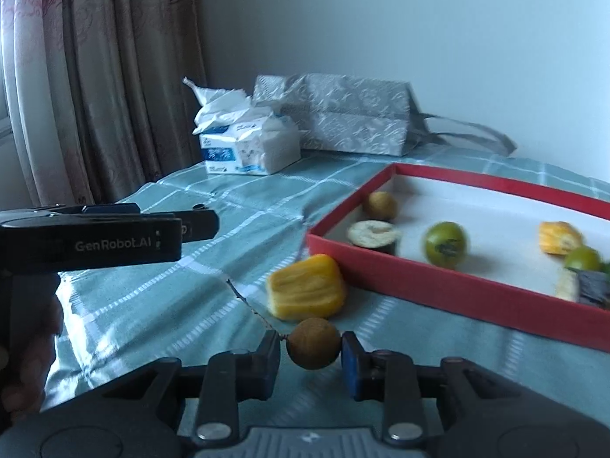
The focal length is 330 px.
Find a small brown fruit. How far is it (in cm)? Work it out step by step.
Position in the image: (315, 340)
Opposite edges: (296, 364), (333, 324)
Span in the image = sqrt((333 - 296)^2 + (364 - 324)^2) = 54 px
True span: about 2.2 cm
Depth = focal length * true span / span in the image = 330 * 2.2 / 54 = 13.4 cm
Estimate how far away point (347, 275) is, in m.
0.220
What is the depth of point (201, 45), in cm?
93.4
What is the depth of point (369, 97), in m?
0.446
